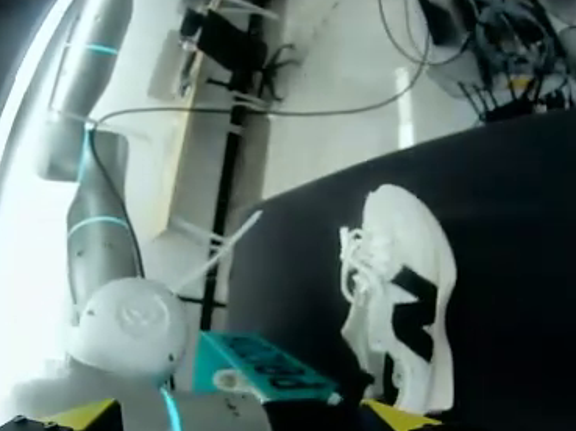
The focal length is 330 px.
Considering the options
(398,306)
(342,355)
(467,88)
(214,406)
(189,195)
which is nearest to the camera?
(214,406)

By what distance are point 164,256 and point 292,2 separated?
3147 millimetres

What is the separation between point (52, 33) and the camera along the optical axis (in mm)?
2591

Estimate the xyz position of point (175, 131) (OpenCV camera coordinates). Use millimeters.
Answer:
(-1102, -885, 3157)

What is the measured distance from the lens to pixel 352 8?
2162mm

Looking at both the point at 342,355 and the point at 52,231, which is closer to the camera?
the point at 342,355

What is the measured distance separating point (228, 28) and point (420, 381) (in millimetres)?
2836

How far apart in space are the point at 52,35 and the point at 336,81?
3.117 m

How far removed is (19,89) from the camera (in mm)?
2279

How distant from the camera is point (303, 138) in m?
2.431

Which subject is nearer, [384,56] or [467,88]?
[467,88]

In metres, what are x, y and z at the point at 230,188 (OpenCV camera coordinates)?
(-0.625, -0.308, 3.597)

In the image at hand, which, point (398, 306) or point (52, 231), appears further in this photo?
point (52, 231)

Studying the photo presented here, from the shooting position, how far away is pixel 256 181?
301.8 centimetres

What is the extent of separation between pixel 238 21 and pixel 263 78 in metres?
1.977

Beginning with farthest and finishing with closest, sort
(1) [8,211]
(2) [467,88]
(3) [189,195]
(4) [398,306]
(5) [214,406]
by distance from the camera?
(3) [189,195] > (1) [8,211] > (2) [467,88] > (4) [398,306] > (5) [214,406]

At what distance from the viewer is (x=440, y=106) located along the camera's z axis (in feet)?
4.546

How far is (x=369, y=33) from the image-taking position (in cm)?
194.8

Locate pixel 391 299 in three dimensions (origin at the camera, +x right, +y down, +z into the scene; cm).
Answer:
(11.8, 8.9, 35.0)

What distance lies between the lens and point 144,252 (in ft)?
9.751

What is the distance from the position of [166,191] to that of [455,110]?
94.58 inches

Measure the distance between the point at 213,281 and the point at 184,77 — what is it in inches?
91.05

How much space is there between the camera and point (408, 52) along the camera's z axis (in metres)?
1.616
